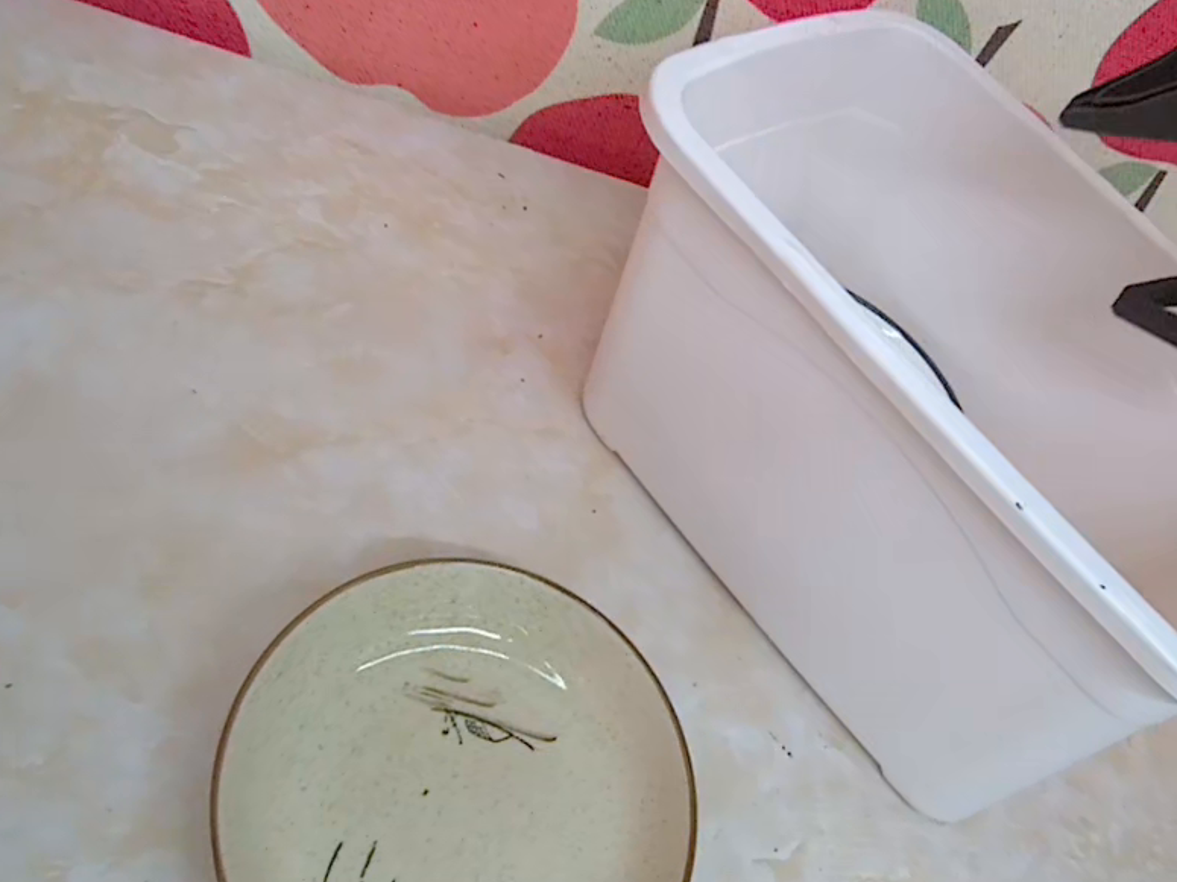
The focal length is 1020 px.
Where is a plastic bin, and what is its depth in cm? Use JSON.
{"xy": [1065, 556], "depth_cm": 34.3}
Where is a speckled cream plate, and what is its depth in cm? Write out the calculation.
Pixel: (448, 776)
Endpoints: (211, 817), (696, 817)
Apparent size = 696 - 211 = 485 px
Physical size: about 17.5 cm
Depth = focal length * physical size / apparent size = 1020 * 17.5 / 485 = 36.8 cm
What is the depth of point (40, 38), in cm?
54.3
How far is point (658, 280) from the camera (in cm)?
43.8
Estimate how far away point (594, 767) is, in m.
0.421
